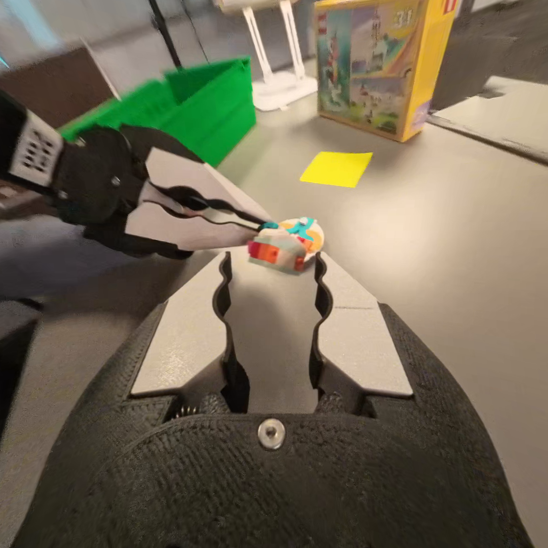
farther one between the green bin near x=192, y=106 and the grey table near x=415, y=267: green bin
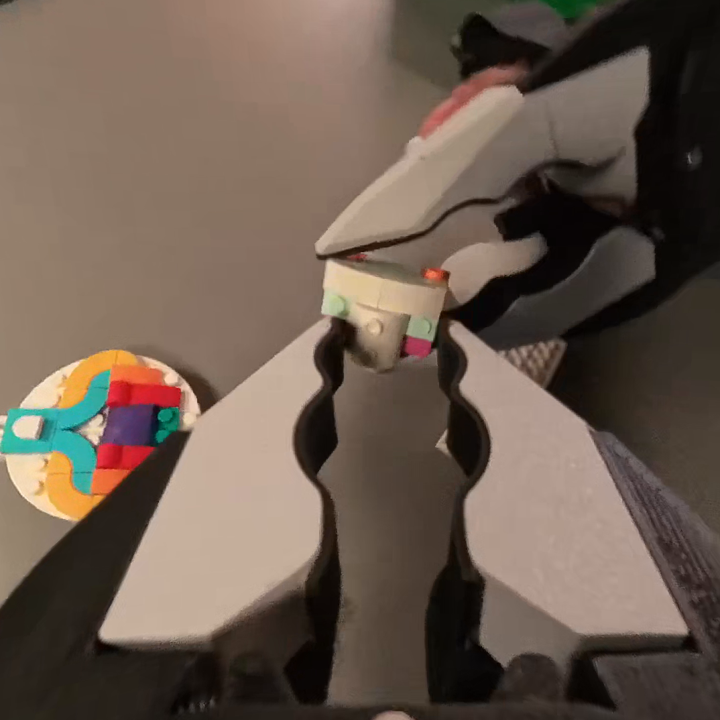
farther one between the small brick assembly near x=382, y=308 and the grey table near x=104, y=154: grey table
